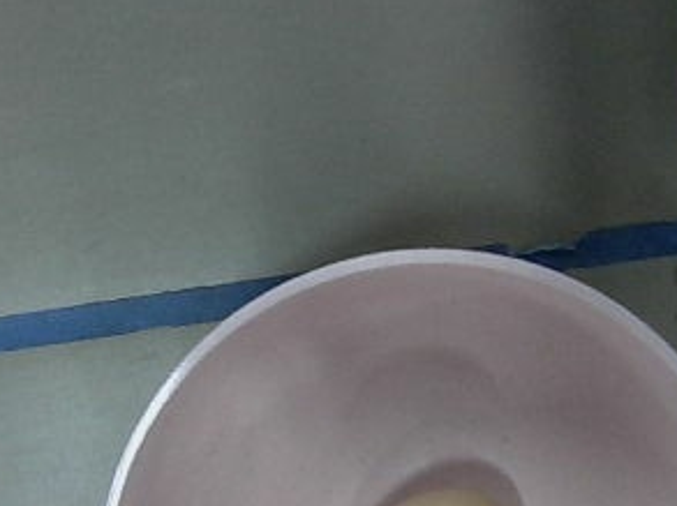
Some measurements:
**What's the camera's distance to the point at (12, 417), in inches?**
I'd estimate 11.9 in.

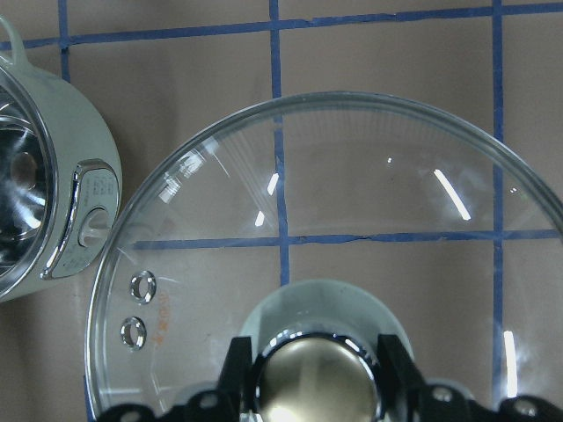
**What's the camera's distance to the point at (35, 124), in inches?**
I'd estimate 13.4 in.

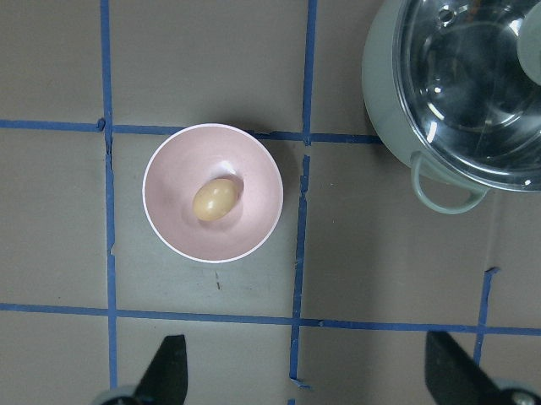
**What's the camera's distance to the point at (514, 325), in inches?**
I'd estimate 19.8 in.

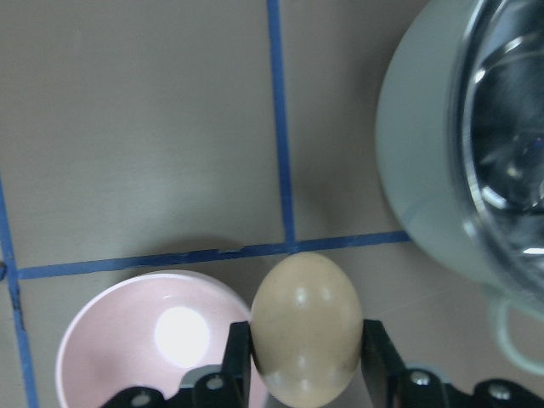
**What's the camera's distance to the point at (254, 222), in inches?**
I'd estimate 13.6 in.

